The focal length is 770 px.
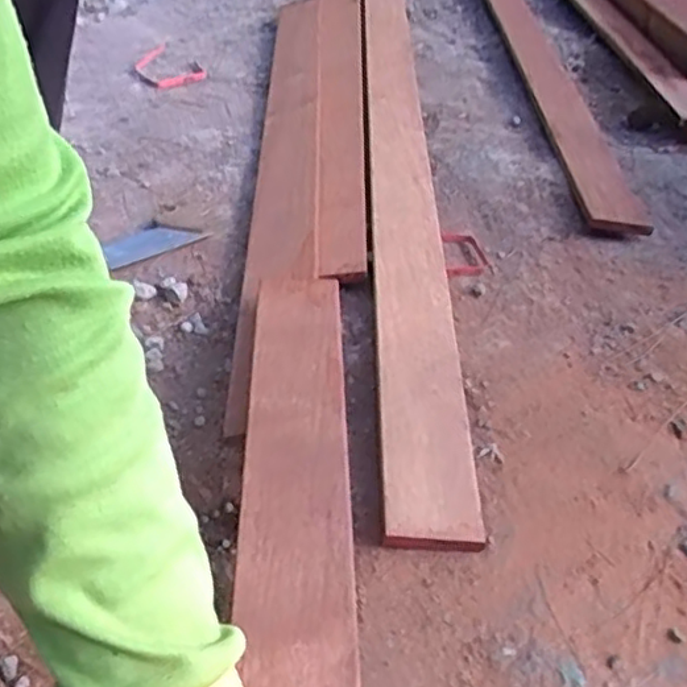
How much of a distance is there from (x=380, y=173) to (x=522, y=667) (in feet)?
1.72

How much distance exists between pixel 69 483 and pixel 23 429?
0.03m

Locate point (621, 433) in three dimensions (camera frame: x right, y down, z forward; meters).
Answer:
(0.208, 0.067, 0.574)

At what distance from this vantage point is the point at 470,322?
25.93 inches

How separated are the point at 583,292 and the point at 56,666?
0.57m

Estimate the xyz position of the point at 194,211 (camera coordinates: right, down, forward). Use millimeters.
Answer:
(-149, -132, 764)

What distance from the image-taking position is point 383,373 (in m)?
0.59

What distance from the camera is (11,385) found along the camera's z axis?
0.873ft

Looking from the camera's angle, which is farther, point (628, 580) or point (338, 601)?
point (628, 580)

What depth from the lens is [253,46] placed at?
3.710 ft

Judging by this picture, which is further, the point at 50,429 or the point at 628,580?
the point at 628,580

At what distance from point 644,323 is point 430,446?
10.62 inches

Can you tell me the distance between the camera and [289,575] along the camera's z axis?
0.41 metres

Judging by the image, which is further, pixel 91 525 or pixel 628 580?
pixel 628 580

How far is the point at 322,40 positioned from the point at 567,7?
54.5cm

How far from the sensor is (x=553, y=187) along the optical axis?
84.0 centimetres

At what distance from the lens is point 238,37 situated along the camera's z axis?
1.17 m

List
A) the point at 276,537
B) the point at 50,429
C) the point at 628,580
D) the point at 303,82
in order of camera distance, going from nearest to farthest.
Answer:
the point at 50,429 < the point at 276,537 < the point at 628,580 < the point at 303,82

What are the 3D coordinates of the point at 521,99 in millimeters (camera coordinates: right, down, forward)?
(242, -332, 1034)

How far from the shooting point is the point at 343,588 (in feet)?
1.34

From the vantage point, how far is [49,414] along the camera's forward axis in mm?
267

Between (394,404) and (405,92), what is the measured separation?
1.863 feet

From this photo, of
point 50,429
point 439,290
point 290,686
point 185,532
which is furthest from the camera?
point 439,290
